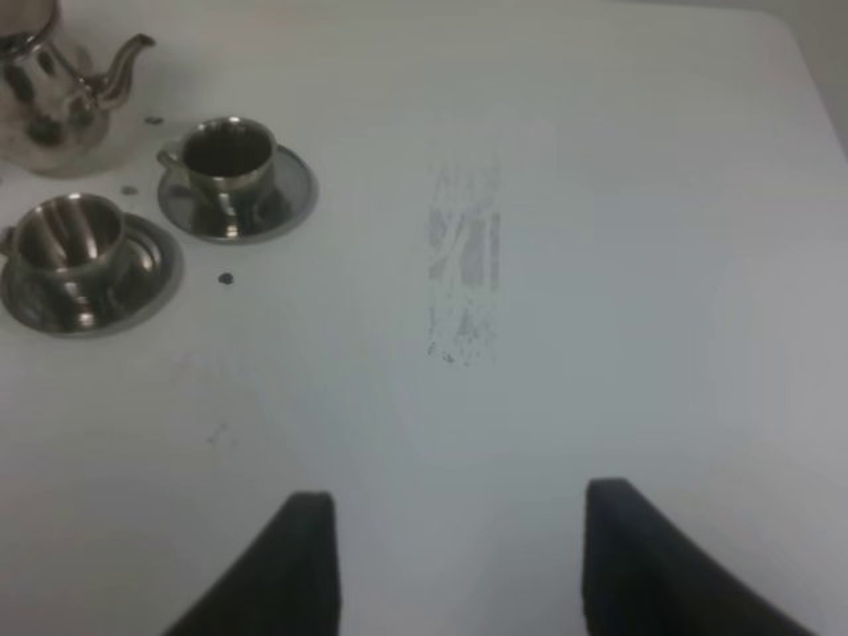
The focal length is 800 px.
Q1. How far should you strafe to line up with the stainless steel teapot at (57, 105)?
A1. Left 215mm

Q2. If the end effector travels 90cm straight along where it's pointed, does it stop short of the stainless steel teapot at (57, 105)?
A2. No

